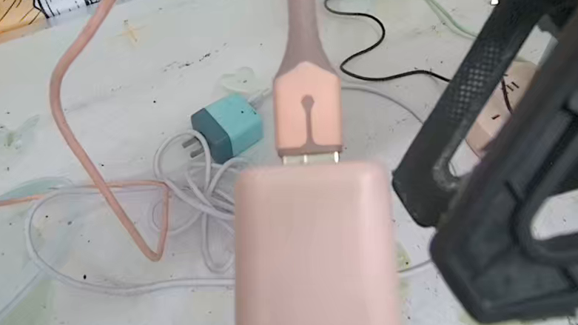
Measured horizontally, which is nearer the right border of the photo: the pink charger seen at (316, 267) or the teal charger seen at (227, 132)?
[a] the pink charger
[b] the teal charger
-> a
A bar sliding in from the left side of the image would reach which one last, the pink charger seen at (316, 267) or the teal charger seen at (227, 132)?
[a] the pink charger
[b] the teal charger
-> a
